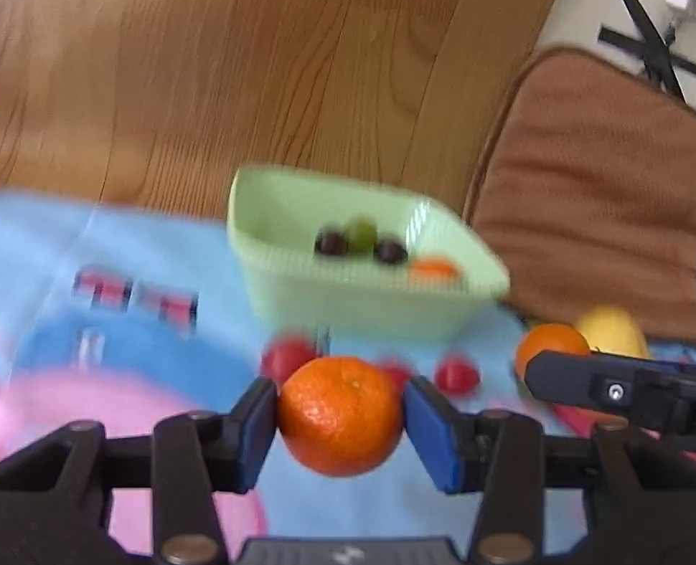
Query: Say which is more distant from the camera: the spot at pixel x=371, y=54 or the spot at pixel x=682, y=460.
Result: The spot at pixel x=371, y=54.
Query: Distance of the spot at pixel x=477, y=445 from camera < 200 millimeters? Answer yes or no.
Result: Yes.
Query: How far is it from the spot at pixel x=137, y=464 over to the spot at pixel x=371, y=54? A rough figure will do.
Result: 407 millimeters.
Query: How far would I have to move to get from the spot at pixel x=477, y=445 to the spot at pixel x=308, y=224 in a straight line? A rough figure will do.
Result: 335 millimeters.
